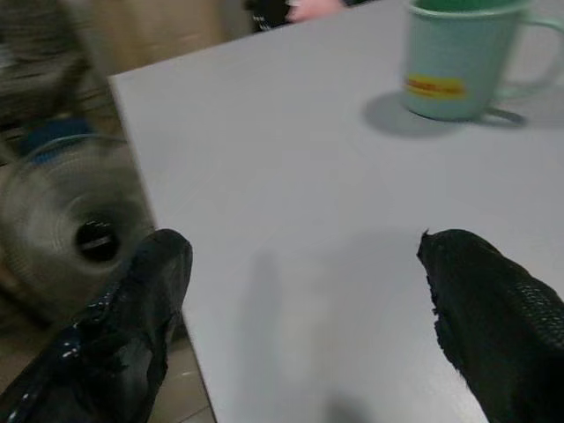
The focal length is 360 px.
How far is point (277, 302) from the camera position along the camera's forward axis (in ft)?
0.590

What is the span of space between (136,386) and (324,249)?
14.4 cm

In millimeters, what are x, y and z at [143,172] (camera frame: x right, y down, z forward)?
(-111, -30, 285)

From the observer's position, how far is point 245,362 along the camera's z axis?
159 millimetres

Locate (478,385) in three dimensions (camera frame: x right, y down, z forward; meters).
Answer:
(0.041, 0.036, 0.073)

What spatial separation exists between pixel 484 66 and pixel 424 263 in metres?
0.228

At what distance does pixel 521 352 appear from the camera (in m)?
0.061

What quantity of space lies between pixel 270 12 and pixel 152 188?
70.3cm

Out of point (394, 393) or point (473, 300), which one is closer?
point (473, 300)

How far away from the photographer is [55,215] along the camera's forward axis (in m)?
0.799

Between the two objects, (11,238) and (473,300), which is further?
(11,238)

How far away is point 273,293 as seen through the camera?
7.24 inches

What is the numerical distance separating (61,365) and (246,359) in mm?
116

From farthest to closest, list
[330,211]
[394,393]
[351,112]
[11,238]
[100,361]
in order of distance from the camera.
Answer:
1. [11,238]
2. [351,112]
3. [330,211]
4. [394,393]
5. [100,361]

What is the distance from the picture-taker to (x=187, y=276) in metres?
0.098

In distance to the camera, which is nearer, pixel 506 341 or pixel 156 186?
pixel 506 341

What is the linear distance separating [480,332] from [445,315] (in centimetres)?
1.4

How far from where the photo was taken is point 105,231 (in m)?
0.790

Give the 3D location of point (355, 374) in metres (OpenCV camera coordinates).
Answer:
(0.031, 0.069, 0.148)

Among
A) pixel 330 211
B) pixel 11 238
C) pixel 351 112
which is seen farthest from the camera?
pixel 11 238

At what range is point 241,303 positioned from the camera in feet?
0.598

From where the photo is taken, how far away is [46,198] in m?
0.793
